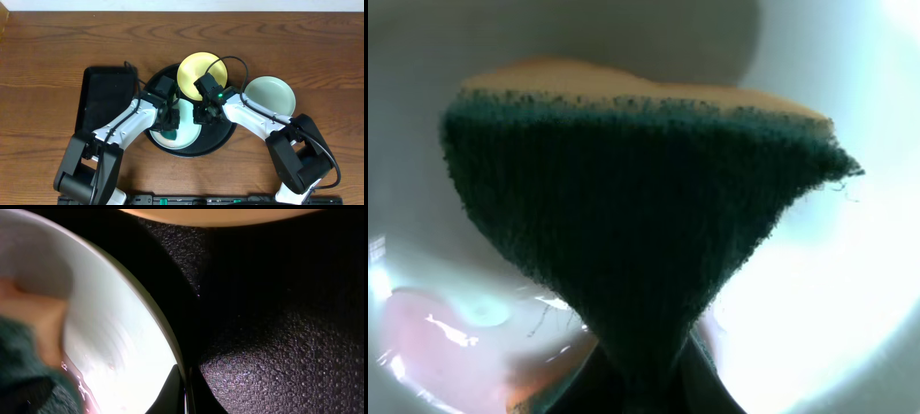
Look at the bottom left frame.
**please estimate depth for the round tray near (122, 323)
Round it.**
4 in

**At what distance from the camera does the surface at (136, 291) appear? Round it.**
4 in

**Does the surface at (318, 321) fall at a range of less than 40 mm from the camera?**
no

